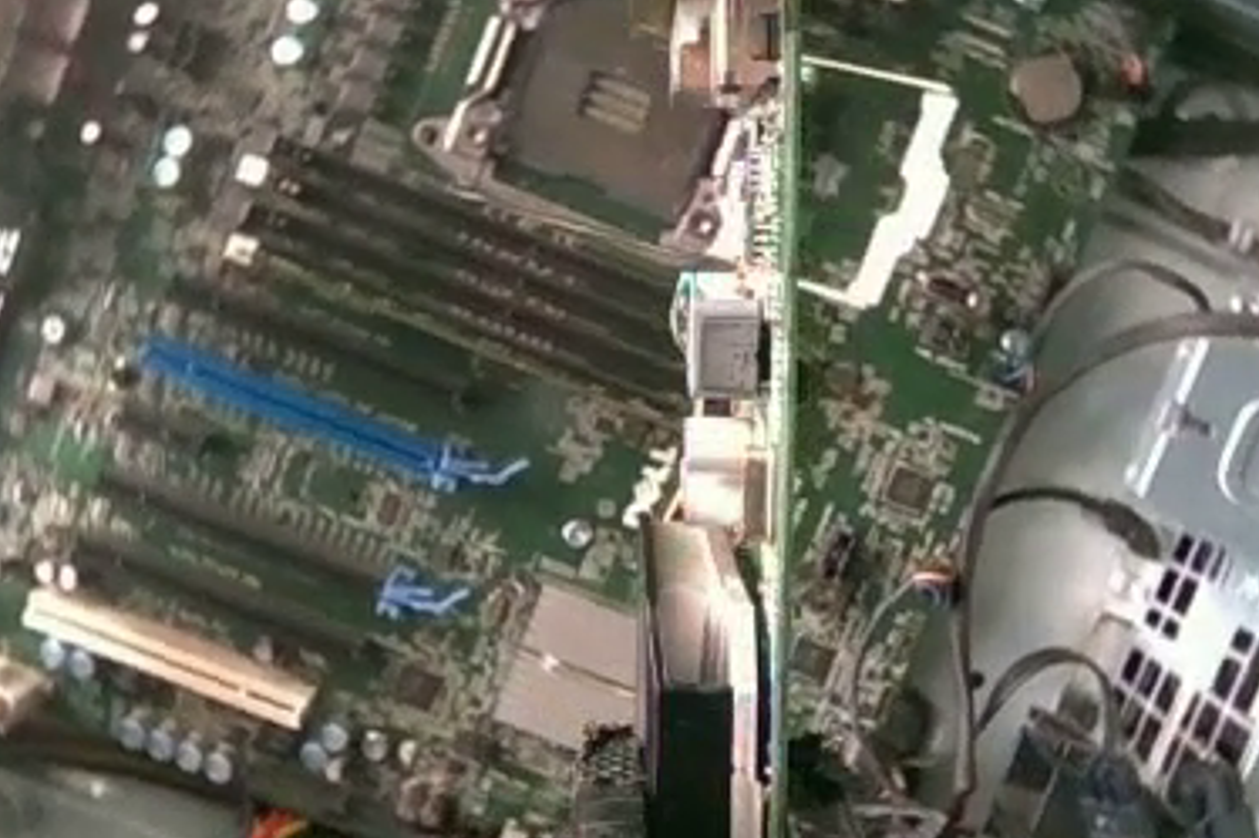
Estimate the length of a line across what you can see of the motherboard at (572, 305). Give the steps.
Real size ≈ 29.9 cm
Endpoints: (3, 120), (989, 441)
Size in the image = √((989 − 3)² + (441 − 120)²) = 1037 px
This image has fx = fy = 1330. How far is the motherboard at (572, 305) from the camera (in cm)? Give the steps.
Distance from the camera = focal length × real size ÷ size in the image = 1330 × 29.9 ÷ 1037 = 38.3 cm
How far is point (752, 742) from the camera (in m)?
0.130
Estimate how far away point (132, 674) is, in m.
0.390
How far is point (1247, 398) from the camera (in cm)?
31.1
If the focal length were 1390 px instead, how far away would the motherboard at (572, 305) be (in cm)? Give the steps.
Distance from the camera = focal length × real size ÷ size in the image = 1390 × 29.9 ÷ 1037 = 40.1 cm
